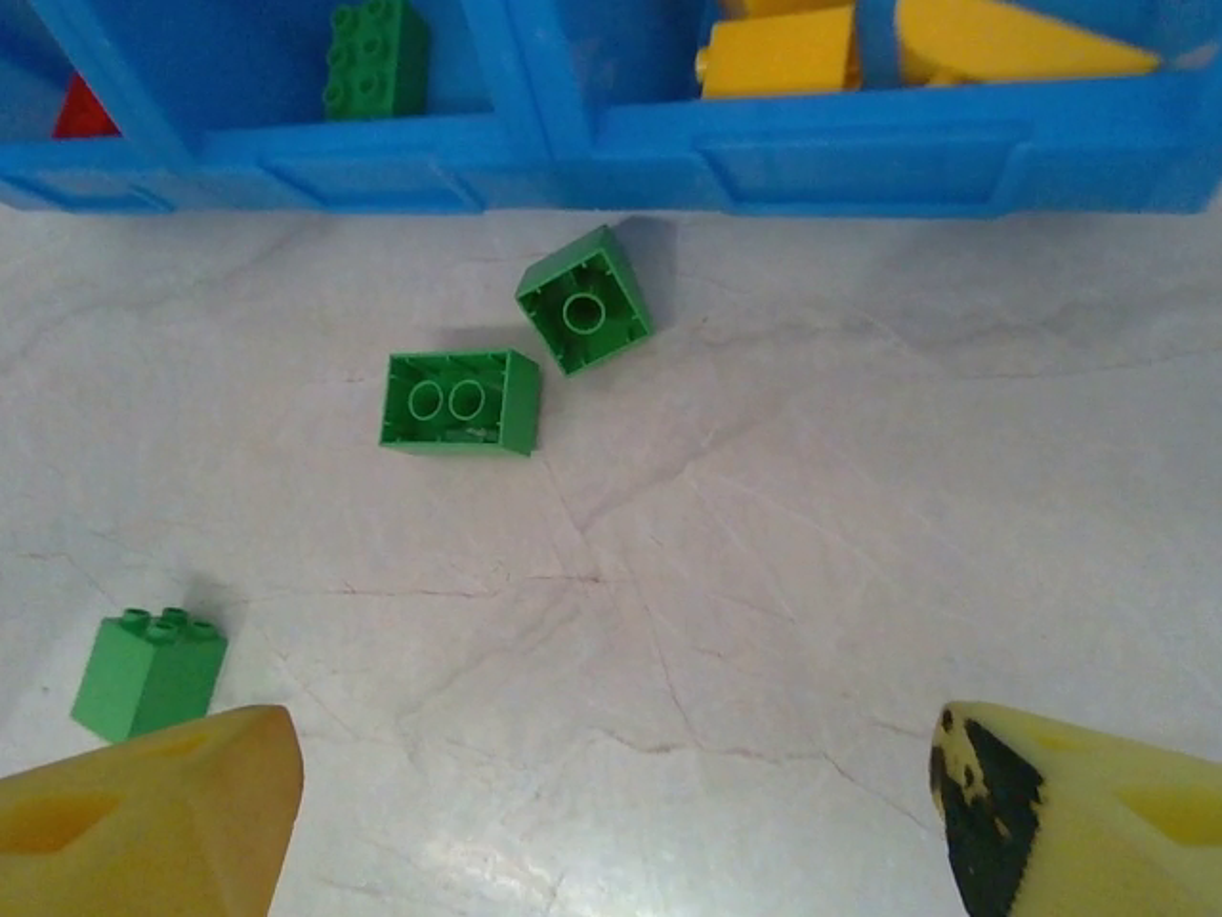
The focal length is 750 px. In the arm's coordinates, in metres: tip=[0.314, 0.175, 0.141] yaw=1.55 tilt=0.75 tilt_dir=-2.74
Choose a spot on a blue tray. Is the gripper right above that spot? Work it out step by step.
Blue tray: pixel (860, 163)
Where the gripper would land: (778, 676)
Offset right in the picture ~ 0.034 m
Offset up in the picture ~ 0.121 m
Picture right, in the arm's axes = (cos(yaw), sin(yaw)) = (cos(1.55), sin(1.55)) = (0.021, 1.000)
Picture up, in the arm's axes = (-sin(yaw), cos(yaw)) = (-1.000, 0.021)
Move = offset right * picture right + offset up * picture up = 0.034 * (0.021, 1.000) + 0.121 * (-1.000, 0.021) = (-0.120, 0.037) m
Goal = tip + move = (0.314, 0.175) + (-0.120, 0.037) = (0.194, 0.212) m
Distance to move = sqrt((-0.120)**2 + 0.037**2) = 0.126 m
Lined up (within 0.02 m)? 0.126 >= 0.02, so no
